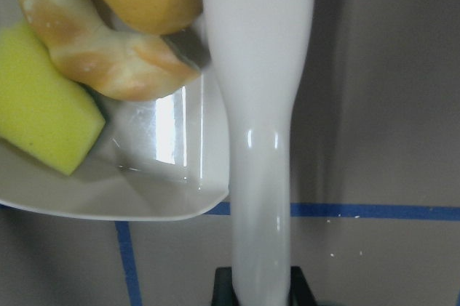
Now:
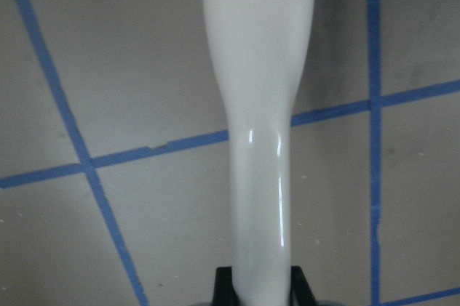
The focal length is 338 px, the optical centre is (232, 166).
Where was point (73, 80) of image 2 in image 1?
out of view
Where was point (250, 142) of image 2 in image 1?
moved
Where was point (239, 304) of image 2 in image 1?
moved
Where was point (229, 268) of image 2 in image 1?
on the gripper
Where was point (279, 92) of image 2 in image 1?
moved
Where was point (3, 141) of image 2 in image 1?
[404, 159]
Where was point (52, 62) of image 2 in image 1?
out of view
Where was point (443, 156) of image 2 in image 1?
out of view
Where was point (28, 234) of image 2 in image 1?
[352, 278]
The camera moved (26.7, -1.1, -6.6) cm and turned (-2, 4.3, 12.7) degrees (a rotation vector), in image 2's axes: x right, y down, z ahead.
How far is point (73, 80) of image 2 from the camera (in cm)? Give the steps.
Match in image 1: out of view, so can't triangulate
Depth ~ 25.5 cm
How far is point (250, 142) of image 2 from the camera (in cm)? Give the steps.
Match in image 1: it moved, so can't triangulate
Depth ~ 12.6 cm
